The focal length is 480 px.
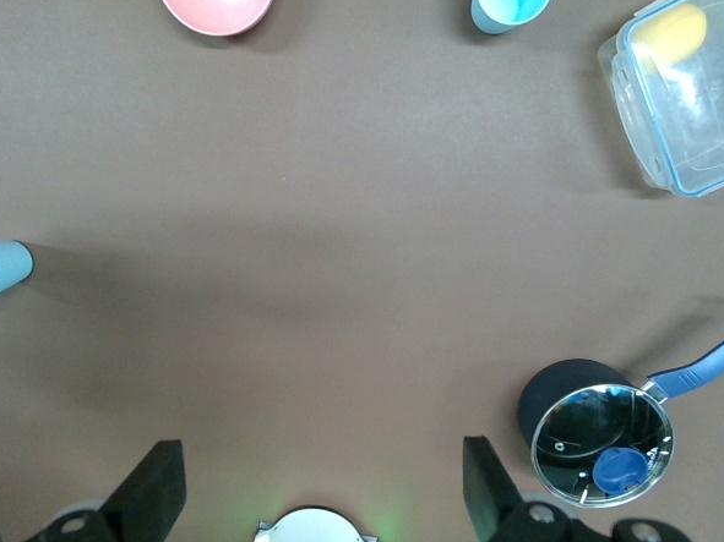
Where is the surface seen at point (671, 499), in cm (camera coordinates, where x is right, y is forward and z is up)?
(45.1, 68.7, -33.3)

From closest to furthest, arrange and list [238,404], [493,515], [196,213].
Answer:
[493,515] < [196,213] < [238,404]

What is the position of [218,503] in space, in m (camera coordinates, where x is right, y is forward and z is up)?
(-0.220, 0.720, -0.357)

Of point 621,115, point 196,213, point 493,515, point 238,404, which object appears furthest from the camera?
point 238,404

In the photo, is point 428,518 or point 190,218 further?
point 428,518

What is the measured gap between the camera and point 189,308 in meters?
0.646

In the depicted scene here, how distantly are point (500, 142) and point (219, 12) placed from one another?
14.38 inches

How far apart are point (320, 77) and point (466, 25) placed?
0.180 m

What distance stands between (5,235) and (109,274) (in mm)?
149

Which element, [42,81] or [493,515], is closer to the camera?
[493,515]

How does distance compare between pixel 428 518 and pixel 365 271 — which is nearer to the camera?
pixel 365 271

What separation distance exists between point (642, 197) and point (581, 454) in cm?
33.5

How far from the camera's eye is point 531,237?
1.987ft

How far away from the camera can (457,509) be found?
70.7 centimetres

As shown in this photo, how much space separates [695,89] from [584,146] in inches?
4.68

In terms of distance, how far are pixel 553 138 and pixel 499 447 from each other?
16.88 inches

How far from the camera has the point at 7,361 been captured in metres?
0.676

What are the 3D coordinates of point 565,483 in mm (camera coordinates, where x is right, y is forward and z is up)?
(262, 608, -274)

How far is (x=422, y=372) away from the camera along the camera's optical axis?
656 millimetres

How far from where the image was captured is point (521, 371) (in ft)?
2.133

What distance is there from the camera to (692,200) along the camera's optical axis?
0.587 metres

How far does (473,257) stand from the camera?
61.5 centimetres

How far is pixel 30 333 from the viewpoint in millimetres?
664
